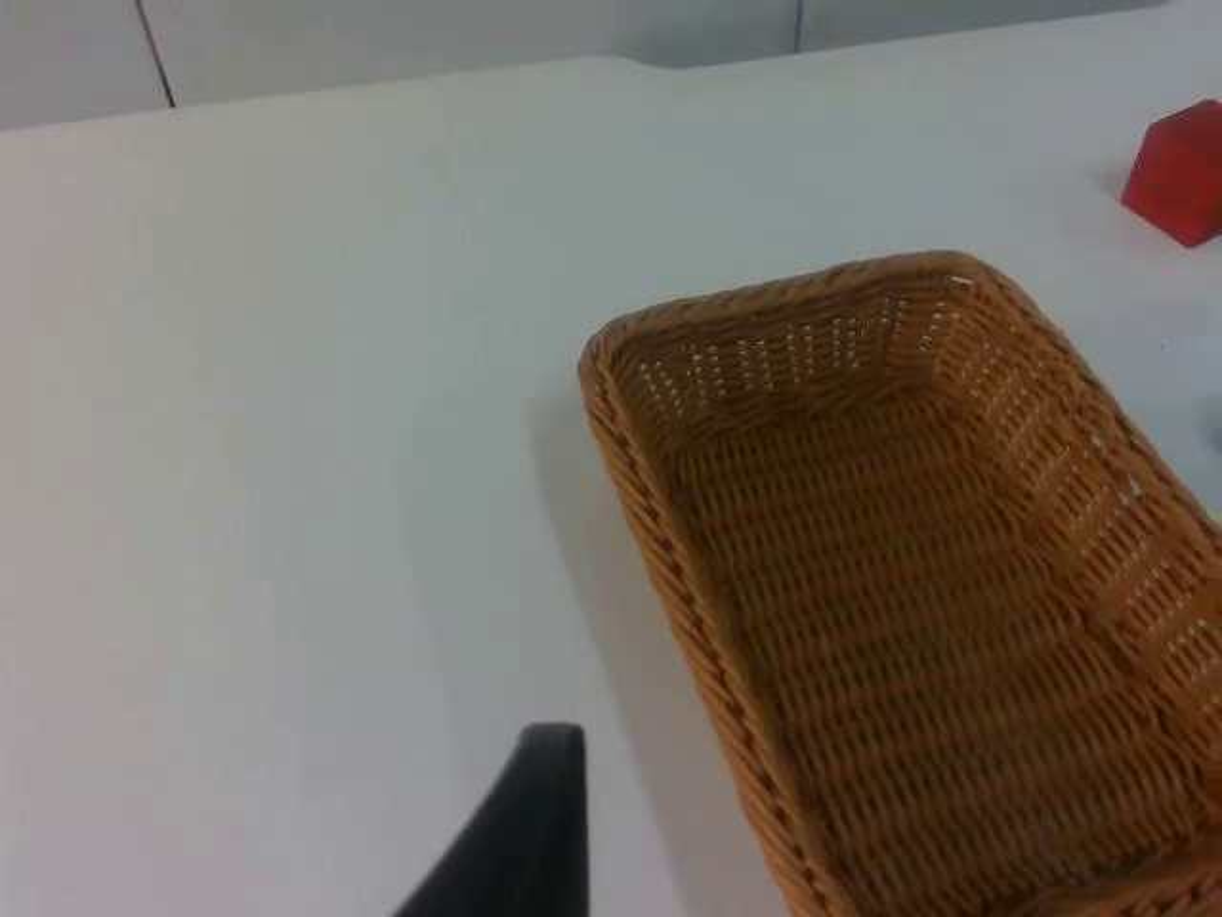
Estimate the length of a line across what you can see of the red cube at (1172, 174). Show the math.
Real size ≈ 6.1 cm
Edges: (1172, 115), (1172, 235)
Apparent size = 235 − 115 = 120 px
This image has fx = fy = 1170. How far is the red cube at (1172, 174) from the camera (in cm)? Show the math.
Depth = focal length × real size / apparent size = 1170 × 6.1 / 120 = 59.5 cm
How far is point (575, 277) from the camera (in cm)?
60.9
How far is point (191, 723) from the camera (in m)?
0.440
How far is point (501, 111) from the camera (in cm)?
71.0
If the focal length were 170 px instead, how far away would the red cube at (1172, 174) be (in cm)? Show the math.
Depth = focal length × real size / apparent size = 170 × 6.1 / 120 = 8.6 cm
